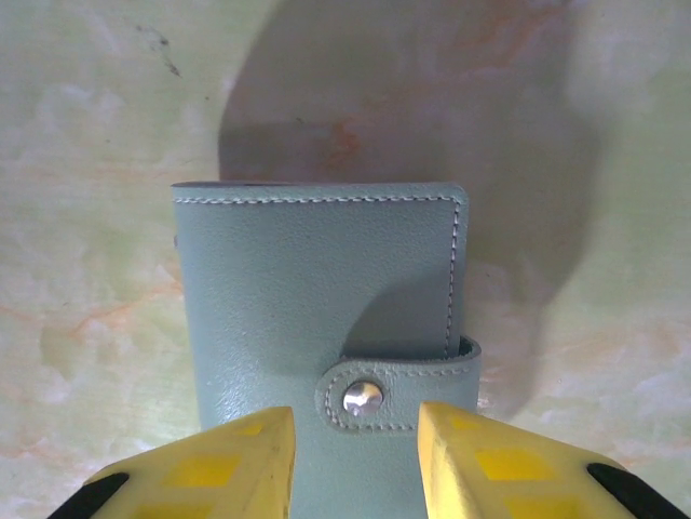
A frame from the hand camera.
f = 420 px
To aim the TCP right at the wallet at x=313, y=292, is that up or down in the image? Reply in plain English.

The gripper, to aim squarely at the wallet at x=313, y=292, must move in the image up.

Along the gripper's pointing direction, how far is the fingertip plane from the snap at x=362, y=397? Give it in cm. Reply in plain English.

Counting only the direction the gripper points, the snap at x=362, y=397 is ahead of the jaw tips by 1.2 cm.

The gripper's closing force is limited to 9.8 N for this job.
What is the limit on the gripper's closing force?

The closing force is limited to 9.8 N.

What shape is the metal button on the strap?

The metal button is round.

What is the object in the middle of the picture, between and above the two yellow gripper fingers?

A grey-blue wallet

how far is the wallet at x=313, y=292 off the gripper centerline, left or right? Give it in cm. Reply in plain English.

Laterally, the wallet at x=313, y=292 lies away from the gripper tips by 1.0 cm left.

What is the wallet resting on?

The wallet is on a pale, marble-patterned surface.

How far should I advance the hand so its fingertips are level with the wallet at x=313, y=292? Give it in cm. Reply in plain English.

The forward offset of the wallet at x=313, y=292 from the gripper's fingertips along the gripper's pointing direction is 2.1 cm.

